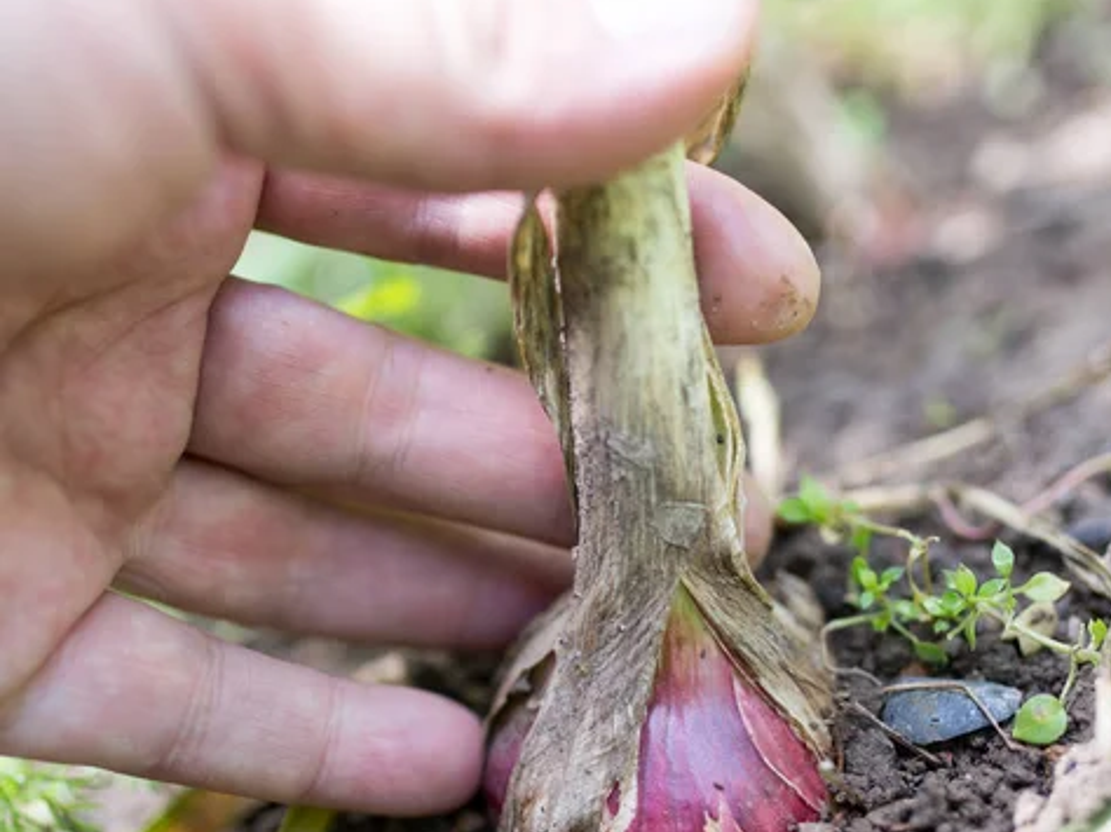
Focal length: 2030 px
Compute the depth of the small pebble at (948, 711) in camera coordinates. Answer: 0.239 m.
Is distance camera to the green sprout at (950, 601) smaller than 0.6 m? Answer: Yes.
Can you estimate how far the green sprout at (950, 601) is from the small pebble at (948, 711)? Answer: 0.013 m.
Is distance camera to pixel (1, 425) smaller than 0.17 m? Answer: No.
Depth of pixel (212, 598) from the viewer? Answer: 0.280 m.
